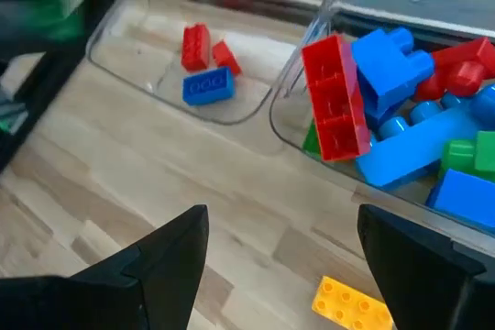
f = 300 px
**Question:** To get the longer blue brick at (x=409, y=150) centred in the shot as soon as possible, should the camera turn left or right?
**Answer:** Right

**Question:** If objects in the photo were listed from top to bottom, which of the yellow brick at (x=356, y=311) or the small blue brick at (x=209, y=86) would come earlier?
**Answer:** The small blue brick

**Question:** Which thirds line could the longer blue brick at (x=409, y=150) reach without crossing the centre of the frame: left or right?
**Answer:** Right

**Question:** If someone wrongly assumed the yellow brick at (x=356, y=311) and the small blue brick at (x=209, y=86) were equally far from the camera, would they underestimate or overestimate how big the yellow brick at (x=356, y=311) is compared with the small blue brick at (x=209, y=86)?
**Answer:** Overestimate

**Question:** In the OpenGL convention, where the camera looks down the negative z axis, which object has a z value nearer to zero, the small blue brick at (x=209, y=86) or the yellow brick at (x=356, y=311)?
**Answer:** The yellow brick

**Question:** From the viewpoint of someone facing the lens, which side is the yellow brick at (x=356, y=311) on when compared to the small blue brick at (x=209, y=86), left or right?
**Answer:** Left

